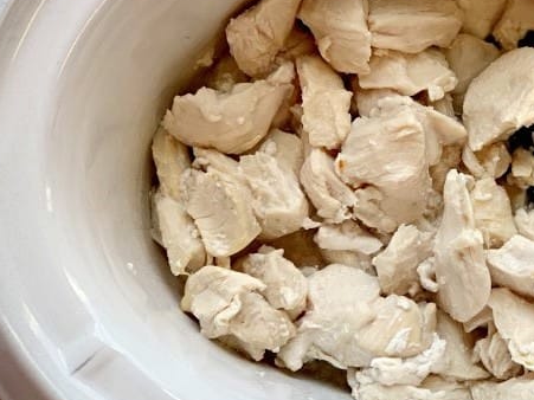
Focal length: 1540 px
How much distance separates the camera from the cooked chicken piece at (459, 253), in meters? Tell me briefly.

Somewhere near 0.514 m.

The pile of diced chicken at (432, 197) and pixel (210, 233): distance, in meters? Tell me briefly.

Around 0.080 m, point to point.

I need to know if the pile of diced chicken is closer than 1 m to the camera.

Yes.

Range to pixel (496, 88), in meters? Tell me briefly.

Close to 0.542 m.

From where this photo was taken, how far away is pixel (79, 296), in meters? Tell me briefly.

Maybe 0.466 m.

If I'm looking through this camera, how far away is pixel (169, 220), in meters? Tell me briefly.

0.517 m.

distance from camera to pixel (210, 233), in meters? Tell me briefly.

Estimated at 0.517 m.

